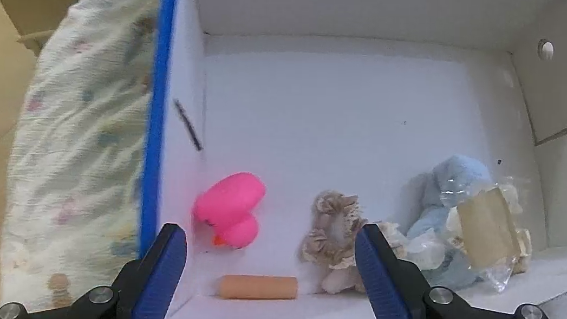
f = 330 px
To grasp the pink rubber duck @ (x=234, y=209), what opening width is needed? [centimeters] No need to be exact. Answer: 4 cm
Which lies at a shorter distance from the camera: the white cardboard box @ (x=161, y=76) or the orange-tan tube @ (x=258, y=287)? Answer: The white cardboard box
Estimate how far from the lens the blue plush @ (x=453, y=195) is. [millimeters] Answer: 209 mm
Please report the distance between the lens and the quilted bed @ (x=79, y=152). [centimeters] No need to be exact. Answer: 25 cm
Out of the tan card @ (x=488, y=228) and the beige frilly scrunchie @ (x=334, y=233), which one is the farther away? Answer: The beige frilly scrunchie
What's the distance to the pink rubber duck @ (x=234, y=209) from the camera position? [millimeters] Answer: 207 mm
